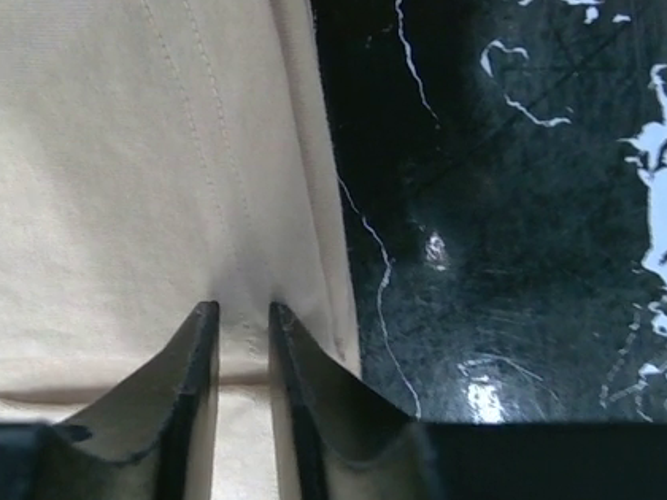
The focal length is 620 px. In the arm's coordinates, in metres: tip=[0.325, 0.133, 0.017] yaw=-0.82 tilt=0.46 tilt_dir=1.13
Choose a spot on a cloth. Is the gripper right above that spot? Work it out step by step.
Cloth: at (32, 127)
Where the gripper would land: (245, 308)
Gap right in the image ≈ -0.048 m
Gap up in the image ≈ 0.044 m
Image right, in the arm's axes = (cos(yaw), sin(yaw)) = (cos(-0.82), sin(-0.82)) = (0.682, -0.731)
Image up, in the arm's axes = (-sin(yaw), cos(yaw)) = (0.731, 0.682)
Move = gap right × image right + gap up × image up = -0.048 × (0.682, -0.731) + 0.044 × (0.731, 0.682) = (-0.001, 0.065) m
Target = tip + move = (0.325, 0.133) + (-0.001, 0.065) = (0.324, 0.198) m
Distance to move = √((-0.001)² + 0.065²) = 0.065 m
Lined up (within 0.02 m)? 0.065 ≥ 0.02, so no
